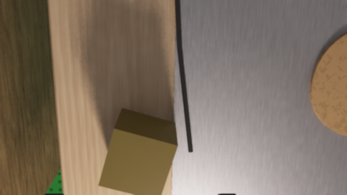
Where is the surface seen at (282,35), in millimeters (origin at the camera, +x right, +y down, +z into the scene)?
(95, -54, 275)

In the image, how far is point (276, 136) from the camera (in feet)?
0.989

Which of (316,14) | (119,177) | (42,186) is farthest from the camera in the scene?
(42,186)

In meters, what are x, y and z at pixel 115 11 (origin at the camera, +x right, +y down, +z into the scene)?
(-0.049, -0.072, 0.267)

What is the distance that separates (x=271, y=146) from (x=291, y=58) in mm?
85

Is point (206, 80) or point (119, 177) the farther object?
point (206, 80)

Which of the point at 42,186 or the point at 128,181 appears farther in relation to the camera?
the point at 42,186

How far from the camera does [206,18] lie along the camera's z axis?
0.269 metres

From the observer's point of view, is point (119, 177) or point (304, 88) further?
point (304, 88)

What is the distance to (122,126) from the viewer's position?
0.814 ft

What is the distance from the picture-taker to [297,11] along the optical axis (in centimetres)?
27.0

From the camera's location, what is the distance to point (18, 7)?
28.16 inches

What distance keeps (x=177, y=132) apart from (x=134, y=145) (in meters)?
0.063

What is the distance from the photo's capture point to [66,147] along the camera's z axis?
299 millimetres

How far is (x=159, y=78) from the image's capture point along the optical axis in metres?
0.284

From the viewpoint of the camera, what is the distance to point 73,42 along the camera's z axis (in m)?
0.273

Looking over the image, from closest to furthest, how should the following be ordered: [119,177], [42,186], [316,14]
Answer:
1. [119,177]
2. [316,14]
3. [42,186]

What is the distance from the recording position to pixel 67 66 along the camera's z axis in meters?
0.278

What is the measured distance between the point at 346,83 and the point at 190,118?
14.2cm

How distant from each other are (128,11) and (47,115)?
0.731 metres

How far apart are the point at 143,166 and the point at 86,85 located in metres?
0.091

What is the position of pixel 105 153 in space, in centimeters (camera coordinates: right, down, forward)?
(-6.5, 5.3, 30.2)

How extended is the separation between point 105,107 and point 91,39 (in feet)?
0.202
